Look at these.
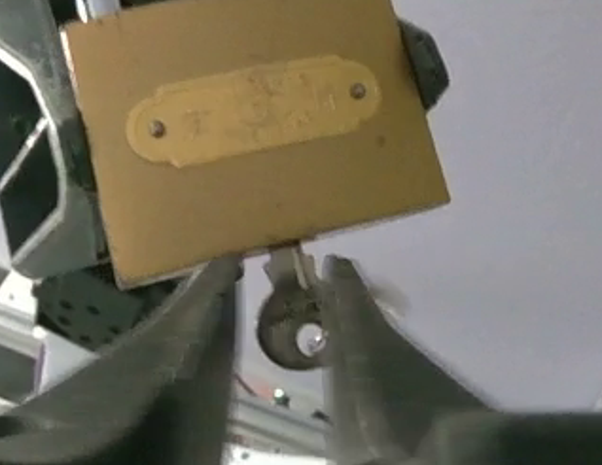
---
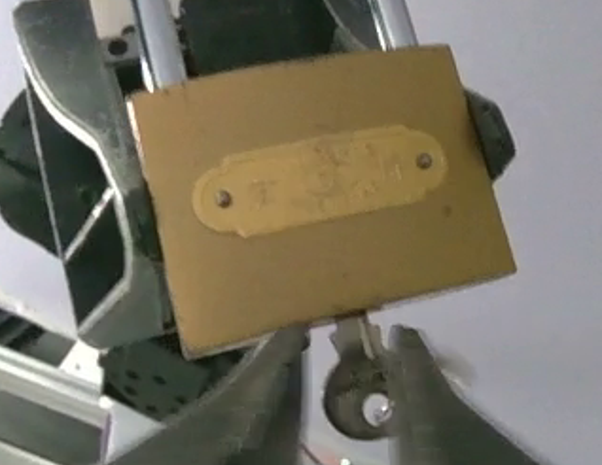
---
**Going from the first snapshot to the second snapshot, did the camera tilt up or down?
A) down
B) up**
B) up

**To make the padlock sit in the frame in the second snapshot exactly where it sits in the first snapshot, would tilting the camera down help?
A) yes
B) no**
A) yes

